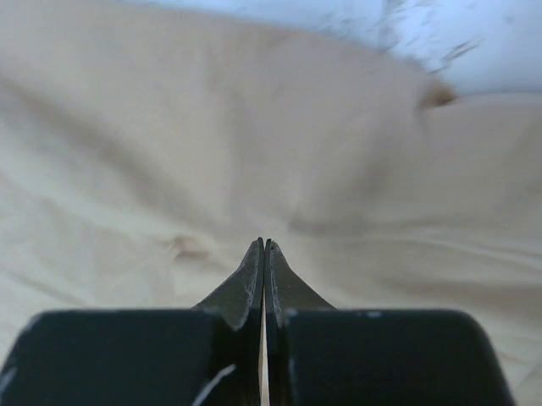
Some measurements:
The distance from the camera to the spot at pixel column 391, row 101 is 16.6 centimetres.
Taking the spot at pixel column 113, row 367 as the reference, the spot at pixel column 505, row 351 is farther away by 14.7 centimetres.
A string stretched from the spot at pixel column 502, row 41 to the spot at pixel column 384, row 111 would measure 5.9 centimetres.
